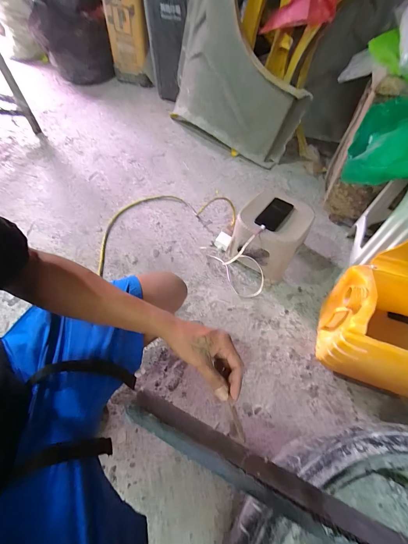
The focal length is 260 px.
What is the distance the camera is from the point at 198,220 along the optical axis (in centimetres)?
110.7

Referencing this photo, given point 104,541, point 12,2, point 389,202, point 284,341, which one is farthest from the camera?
point 12,2

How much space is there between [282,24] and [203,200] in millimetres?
724

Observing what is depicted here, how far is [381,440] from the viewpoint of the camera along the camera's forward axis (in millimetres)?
447

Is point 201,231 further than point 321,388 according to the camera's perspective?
Yes

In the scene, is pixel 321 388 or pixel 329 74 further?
pixel 329 74

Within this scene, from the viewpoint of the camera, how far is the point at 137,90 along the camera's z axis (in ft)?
5.95

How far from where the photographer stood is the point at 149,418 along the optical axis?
38.7 centimetres

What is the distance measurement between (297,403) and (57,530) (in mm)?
581

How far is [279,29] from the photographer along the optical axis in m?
0.99

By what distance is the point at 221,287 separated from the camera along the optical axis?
90.9 centimetres

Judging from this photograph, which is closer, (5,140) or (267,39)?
(267,39)

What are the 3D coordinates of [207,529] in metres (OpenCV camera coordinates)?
(0.008, 0.547, 0.552)

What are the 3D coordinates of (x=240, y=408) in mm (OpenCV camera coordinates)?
(97, 362, 693)

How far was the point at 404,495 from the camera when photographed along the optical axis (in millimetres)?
589

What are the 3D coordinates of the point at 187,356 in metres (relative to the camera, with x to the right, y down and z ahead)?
(-0.024, 0.125, 0.387)

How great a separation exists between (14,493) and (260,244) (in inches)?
29.72

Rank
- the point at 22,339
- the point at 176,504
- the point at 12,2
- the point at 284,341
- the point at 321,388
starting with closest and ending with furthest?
1. the point at 22,339
2. the point at 176,504
3. the point at 321,388
4. the point at 284,341
5. the point at 12,2

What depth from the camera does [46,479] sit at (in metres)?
0.33

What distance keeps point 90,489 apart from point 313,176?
1.37 m

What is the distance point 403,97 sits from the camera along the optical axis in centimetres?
66.2

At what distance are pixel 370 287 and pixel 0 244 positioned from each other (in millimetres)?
715

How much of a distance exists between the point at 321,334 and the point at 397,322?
0.747ft
